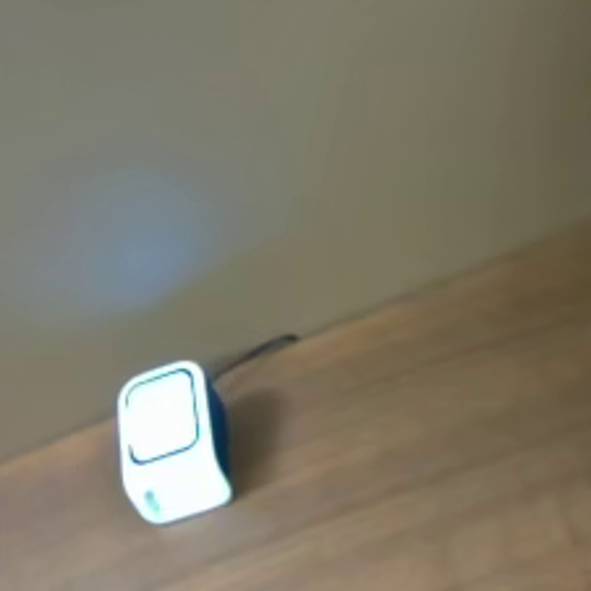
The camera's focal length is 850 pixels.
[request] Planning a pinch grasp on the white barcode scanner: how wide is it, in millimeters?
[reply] around 95 mm
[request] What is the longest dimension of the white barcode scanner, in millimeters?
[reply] around 141 mm
